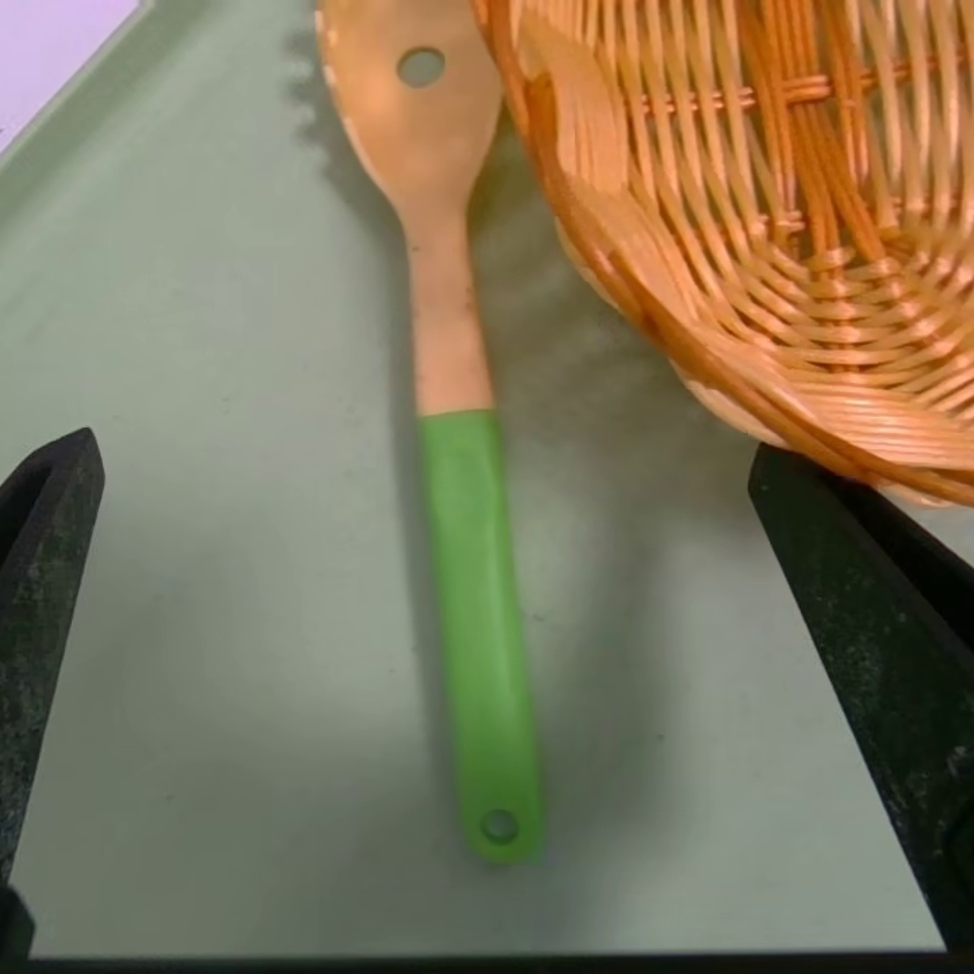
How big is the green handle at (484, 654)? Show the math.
Physical size ≈ 7.7 cm
Endpoints: (460, 413), (506, 864)
Size in pixels = √((506 − 460)² + (864 − 413)²) = 453 px
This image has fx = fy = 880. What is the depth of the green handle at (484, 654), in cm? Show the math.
Distance = focal length × physical size / size in pixels = 880 × 7.7 / 453 = 15.0 cm
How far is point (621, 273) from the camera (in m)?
0.113
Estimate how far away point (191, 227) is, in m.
0.183
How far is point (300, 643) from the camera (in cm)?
16.6
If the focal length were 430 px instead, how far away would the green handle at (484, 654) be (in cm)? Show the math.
Distance = focal length × physical size / size in pixels = 430 × 7.7 / 453 = 7.3 cm
